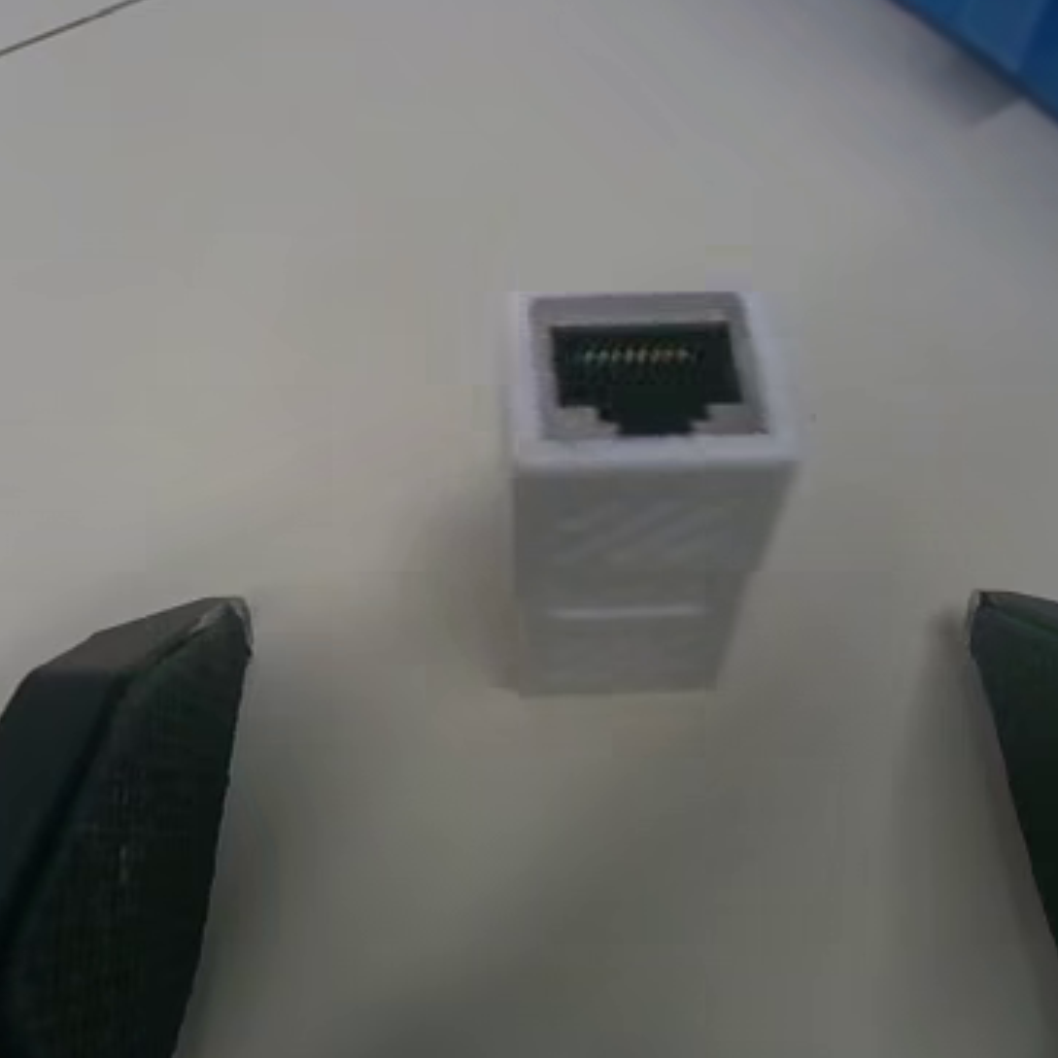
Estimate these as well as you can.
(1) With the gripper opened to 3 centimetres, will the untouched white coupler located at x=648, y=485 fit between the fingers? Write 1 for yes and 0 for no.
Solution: 1
